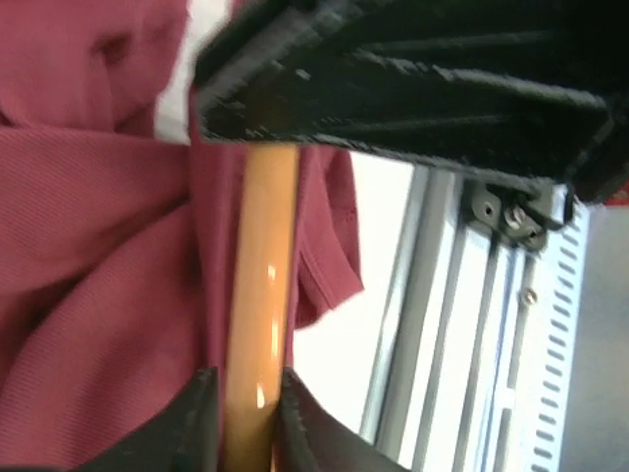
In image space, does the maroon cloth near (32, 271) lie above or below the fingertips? above
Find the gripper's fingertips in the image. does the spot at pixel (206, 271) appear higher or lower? higher
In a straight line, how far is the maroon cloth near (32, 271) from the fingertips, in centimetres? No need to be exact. 10
